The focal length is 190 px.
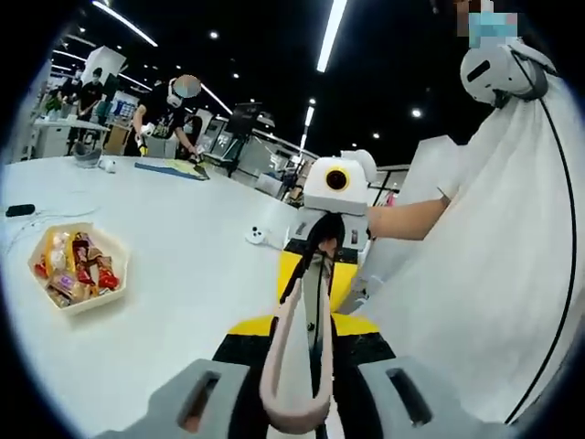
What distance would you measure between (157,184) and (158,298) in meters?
0.643

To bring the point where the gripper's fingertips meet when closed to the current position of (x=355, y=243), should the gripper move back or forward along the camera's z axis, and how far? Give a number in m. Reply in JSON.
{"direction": "forward", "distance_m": 0.065}

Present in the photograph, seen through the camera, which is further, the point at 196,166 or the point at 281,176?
the point at 281,176

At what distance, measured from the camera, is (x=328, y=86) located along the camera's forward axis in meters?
2.821

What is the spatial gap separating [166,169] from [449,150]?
9.837 ft

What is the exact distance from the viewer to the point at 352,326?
0.088 meters

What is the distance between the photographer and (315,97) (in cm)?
338.0

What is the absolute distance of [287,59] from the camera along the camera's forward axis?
7.783 feet

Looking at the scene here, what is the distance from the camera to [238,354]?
0.064 m

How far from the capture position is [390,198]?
283.2 cm

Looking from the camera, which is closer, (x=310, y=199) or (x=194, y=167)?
(x=310, y=199)

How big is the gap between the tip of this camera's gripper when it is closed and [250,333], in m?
0.048

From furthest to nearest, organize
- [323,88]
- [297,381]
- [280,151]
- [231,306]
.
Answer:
[280,151], [323,88], [231,306], [297,381]

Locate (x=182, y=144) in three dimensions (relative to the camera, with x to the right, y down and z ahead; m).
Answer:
(-1.044, -0.728, 1.398)

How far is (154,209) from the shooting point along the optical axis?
45.6cm

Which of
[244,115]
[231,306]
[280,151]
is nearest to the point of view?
[231,306]

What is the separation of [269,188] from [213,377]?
17.557ft

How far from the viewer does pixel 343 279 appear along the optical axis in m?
0.151

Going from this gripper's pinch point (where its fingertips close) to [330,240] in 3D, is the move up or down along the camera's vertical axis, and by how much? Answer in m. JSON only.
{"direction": "up", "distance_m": 0.030}

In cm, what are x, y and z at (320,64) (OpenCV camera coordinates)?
(28.4, -210.7, 187.9)

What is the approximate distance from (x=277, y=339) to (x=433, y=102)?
3.131 metres

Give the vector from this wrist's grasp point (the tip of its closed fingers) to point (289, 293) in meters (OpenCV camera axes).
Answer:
(-0.005, 0.004, 0.025)

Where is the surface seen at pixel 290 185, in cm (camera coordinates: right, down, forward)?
(-24.6, -114.9, 549.0)

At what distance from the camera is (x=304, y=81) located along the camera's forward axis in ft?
9.621

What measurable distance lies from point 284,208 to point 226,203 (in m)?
0.591

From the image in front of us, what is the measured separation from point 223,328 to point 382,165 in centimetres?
589.0

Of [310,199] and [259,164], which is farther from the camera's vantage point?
[259,164]
